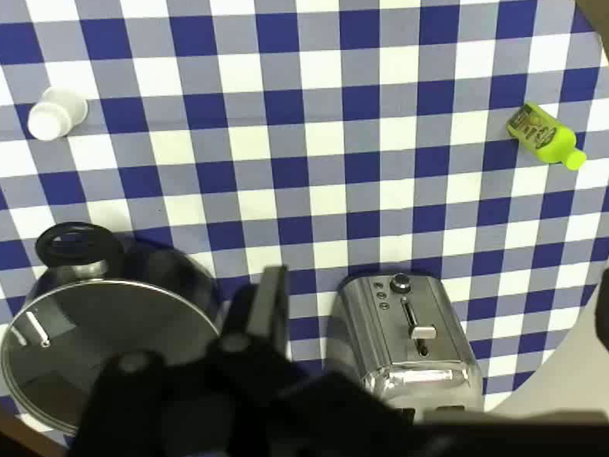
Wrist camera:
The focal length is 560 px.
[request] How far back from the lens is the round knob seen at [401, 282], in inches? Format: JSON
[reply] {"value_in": 28.3}
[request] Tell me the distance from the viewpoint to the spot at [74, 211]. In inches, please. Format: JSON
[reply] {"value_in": 26.9}
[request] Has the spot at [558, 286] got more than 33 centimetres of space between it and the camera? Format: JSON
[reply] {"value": true}
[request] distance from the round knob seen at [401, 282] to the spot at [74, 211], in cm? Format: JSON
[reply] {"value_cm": 40.7}
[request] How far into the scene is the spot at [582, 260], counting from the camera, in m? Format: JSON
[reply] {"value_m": 0.778}
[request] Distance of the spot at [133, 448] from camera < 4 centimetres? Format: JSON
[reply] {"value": false}
